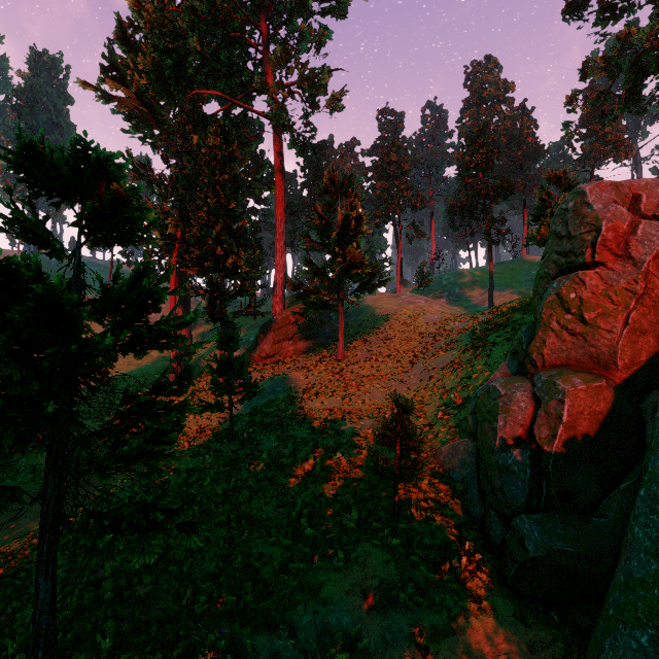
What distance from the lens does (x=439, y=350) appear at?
25141 millimetres

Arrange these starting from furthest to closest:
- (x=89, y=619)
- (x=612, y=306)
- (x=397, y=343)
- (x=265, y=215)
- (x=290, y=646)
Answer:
(x=265, y=215) → (x=397, y=343) → (x=612, y=306) → (x=89, y=619) → (x=290, y=646)

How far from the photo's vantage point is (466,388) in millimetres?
16172

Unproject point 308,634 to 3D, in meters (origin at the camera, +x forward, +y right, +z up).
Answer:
(7.16, -0.46, -6.63)

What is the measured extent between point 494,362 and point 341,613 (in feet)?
39.4

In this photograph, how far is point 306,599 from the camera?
785cm

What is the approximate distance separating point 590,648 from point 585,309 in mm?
8258

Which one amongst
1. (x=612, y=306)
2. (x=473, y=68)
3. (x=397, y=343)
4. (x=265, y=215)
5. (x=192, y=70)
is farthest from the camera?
(x=473, y=68)

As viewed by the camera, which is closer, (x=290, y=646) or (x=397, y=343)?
(x=290, y=646)

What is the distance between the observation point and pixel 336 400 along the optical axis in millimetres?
20547

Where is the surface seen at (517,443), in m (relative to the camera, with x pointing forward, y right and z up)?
(9.52, 5.43, -3.29)

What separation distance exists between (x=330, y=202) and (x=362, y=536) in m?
27.8

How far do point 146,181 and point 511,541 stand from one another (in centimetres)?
5573

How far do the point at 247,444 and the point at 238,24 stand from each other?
41.8m

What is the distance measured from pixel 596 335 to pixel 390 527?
8.30 metres

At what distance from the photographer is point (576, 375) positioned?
9000 millimetres

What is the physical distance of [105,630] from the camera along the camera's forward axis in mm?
7414

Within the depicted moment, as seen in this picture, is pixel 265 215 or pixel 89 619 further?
pixel 265 215

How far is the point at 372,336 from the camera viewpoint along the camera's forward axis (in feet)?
111

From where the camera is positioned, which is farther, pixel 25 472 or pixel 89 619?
pixel 25 472

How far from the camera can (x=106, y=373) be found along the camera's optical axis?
621 cm

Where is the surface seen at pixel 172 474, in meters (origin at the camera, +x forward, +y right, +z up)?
(16.36, -7.80, -7.18)

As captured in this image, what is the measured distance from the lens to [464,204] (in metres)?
40.5
